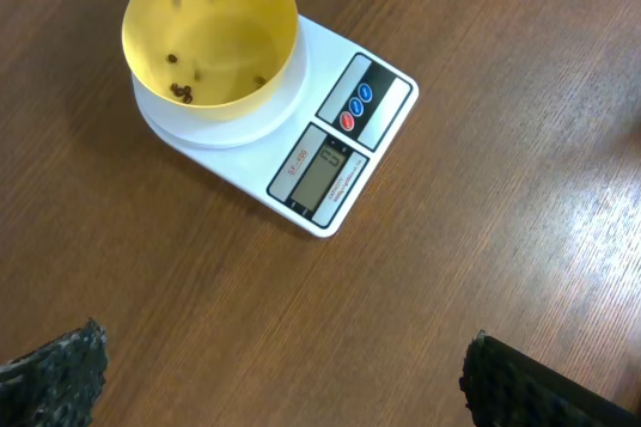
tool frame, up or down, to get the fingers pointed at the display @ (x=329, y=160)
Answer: Down.
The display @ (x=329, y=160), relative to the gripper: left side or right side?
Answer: Right.
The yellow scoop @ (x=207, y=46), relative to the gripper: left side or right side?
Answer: Left.
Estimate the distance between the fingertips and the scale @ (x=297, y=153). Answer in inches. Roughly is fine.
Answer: 9 inches.
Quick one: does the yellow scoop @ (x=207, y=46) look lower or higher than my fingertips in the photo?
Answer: Higher.
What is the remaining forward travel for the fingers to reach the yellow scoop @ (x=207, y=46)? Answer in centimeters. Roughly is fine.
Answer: 26 centimeters.
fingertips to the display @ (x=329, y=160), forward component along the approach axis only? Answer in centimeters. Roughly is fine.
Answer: 22 centimeters.
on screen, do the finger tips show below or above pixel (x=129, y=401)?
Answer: Above.
